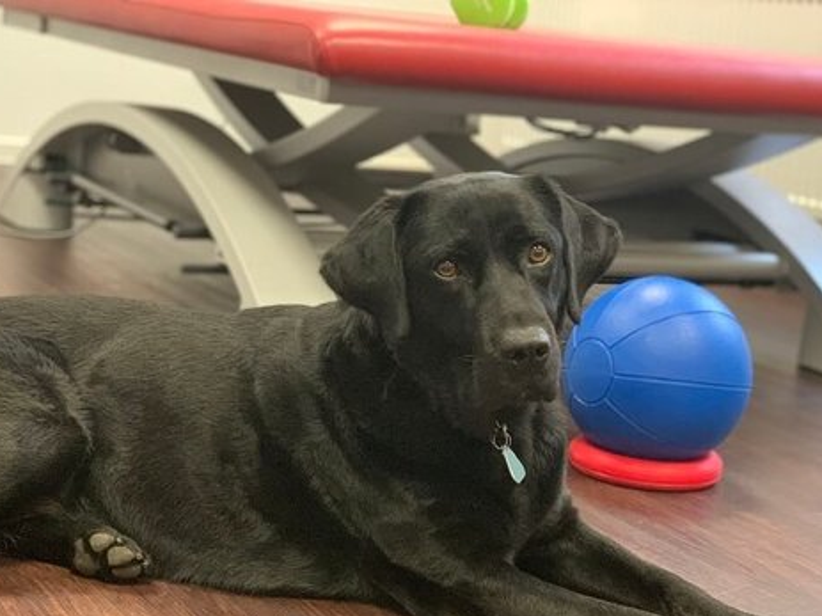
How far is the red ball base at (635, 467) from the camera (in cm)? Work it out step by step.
Edges: (568, 458), (722, 476)
Real size ≈ 28.5 cm
Size in the image = sqrt((722 - 568)^2 + (476 - 458)^2) = 155 px
Focal length ≈ 1340 px
Distance = focal length * real size / size in the image = 1340 * 28.5 / 155 = 246.4 cm
